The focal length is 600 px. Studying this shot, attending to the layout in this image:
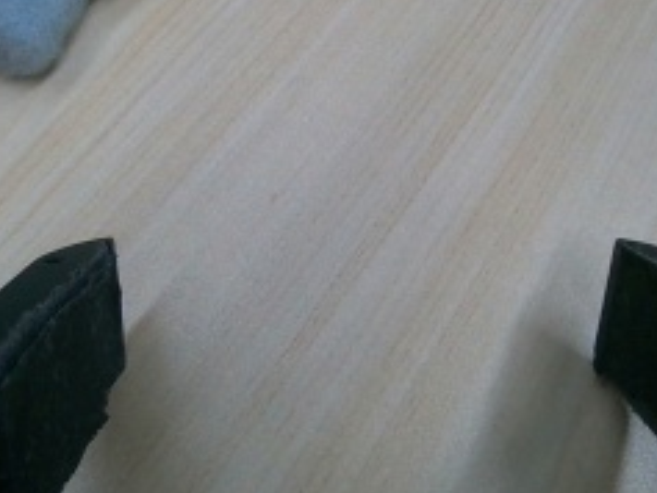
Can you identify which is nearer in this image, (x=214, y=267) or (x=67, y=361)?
(x=67, y=361)

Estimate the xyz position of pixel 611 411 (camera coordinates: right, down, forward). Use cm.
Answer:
(4.8, 2.8, 10.3)

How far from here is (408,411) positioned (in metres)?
0.10

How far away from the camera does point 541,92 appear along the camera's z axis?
134 mm

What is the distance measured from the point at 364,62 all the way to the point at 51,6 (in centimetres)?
6.8

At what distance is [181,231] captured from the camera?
115 mm

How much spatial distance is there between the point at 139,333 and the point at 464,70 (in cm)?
9.0

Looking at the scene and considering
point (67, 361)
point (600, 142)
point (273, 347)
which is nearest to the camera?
point (67, 361)

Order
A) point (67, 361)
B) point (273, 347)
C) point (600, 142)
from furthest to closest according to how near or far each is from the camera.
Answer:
point (600, 142), point (273, 347), point (67, 361)

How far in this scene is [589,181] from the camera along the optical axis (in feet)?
0.41

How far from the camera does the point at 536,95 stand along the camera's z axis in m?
0.13

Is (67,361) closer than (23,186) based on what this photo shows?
Yes

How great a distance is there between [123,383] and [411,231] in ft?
0.20

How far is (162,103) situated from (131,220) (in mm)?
29

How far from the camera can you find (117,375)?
99mm

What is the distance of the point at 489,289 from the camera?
0.11 m

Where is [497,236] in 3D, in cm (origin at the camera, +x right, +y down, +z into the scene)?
(3.2, -0.2, 11.7)

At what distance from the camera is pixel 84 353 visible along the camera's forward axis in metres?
0.08

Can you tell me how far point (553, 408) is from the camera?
10.3 cm

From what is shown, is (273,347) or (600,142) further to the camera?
(600,142)

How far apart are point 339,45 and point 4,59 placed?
73 mm

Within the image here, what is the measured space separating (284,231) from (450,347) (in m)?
0.04

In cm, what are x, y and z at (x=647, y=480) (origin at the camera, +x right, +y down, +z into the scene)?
(5.1, 3.8, 9.9)
